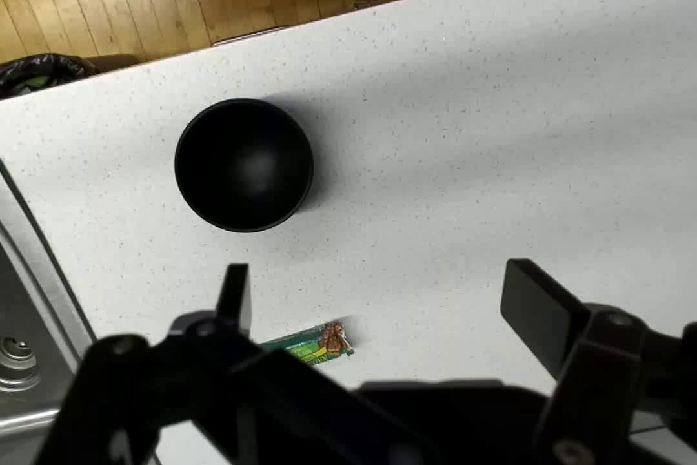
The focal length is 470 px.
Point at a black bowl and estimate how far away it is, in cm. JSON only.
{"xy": [242, 154], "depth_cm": 46.5}
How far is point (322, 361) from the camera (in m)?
0.579
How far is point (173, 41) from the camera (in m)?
1.307
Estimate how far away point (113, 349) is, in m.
0.106
